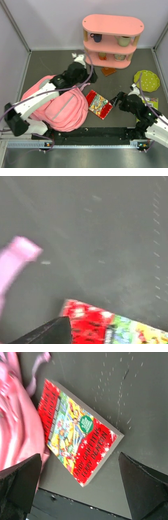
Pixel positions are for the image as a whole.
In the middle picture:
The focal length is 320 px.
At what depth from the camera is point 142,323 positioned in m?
0.383

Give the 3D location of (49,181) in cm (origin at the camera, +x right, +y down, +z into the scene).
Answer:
(-3.7, -9.0, 38.9)

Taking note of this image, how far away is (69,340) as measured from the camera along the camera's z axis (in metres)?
0.152

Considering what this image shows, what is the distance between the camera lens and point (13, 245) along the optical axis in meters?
0.368

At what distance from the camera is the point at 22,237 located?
373mm

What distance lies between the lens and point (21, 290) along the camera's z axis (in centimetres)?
36.4

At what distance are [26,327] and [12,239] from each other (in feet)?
0.317

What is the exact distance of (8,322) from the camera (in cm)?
35.6

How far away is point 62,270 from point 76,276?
0.017 m

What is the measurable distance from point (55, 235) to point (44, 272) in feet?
0.146

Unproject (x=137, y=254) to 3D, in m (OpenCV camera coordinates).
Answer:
(0.067, -0.007, 0.396)

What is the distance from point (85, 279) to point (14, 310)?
8.4 cm

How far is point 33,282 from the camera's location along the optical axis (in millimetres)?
367

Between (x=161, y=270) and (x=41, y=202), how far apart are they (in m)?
0.164

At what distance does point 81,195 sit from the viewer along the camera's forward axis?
1.291 feet

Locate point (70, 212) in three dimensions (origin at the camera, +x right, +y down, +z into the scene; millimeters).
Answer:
(-14, -55, 388)

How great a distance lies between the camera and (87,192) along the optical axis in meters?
0.396

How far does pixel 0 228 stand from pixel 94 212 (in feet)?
0.349
